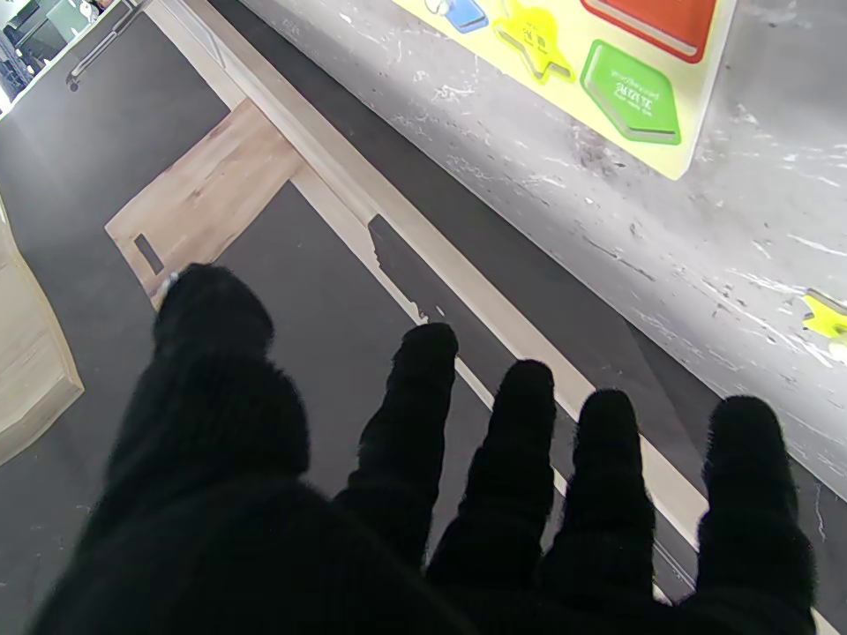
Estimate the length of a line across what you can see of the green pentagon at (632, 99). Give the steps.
Real size ≈ 4.4 cm
Endpoints: (581, 72), (678, 124)
Size in the image = √((678 − 581)² + (124 − 72)²) = 110 px
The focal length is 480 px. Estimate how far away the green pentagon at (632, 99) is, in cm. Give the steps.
Depth = focal length × real size ÷ size in the image = 480 × 4.4 ÷ 110 = 19.2 cm
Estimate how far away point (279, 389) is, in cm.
7.0
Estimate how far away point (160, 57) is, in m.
0.692
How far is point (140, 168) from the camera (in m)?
0.648
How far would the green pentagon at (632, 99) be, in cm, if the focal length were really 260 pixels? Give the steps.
Depth = focal length × real size ÷ size in the image = 260 × 4.4 ÷ 110 = 10.4 cm
